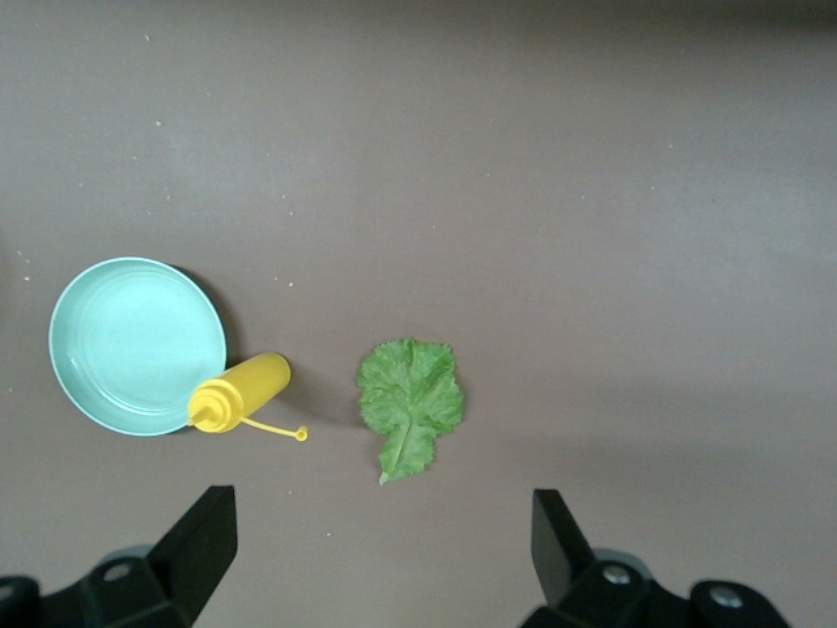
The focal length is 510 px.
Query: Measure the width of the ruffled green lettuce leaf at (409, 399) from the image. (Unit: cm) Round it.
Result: Best guess: 11 centimeters.
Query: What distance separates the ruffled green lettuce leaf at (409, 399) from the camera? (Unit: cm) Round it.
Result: It's 56 centimeters away.
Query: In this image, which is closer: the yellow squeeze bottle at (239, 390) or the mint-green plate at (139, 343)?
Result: The yellow squeeze bottle is closest.
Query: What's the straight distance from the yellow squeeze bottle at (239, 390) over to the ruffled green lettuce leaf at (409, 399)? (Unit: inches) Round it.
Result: Somewhere around 7 inches.
